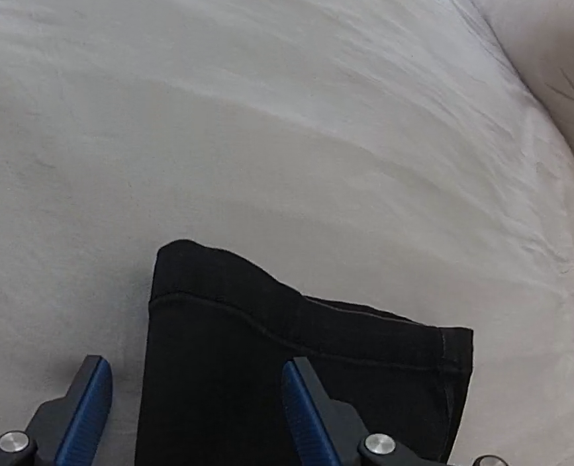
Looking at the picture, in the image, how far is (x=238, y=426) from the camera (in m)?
0.127

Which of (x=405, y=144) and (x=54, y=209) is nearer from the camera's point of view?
(x=54, y=209)

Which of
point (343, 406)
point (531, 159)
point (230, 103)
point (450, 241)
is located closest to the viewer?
point (343, 406)

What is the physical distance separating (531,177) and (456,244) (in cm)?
31.8

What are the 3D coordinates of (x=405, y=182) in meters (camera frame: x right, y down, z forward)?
(0.076, -0.032, 0.251)

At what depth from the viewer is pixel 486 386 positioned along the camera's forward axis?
9.88 inches

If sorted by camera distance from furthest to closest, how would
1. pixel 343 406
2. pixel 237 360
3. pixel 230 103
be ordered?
pixel 230 103
pixel 237 360
pixel 343 406

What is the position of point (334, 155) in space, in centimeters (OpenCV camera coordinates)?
(2.6, -4.1, 21.2)

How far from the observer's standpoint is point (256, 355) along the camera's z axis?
0.453 ft

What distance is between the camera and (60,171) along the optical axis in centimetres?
12.3

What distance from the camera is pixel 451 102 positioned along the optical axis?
37.3 cm

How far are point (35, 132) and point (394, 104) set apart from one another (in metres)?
0.246

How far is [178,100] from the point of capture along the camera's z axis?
0.540 ft

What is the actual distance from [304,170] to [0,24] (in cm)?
15.3

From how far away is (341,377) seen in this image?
161 mm

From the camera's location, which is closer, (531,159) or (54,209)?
(54,209)

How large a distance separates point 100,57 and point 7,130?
2.15 inches

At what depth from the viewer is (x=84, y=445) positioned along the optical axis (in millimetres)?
74

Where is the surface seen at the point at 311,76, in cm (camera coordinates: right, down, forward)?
(1.8, -9.3, 23.2)

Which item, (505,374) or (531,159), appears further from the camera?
(531,159)

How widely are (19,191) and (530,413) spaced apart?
39.4 cm

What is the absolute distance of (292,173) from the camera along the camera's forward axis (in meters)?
0.187

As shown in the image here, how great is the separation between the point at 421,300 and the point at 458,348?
3.5 cm
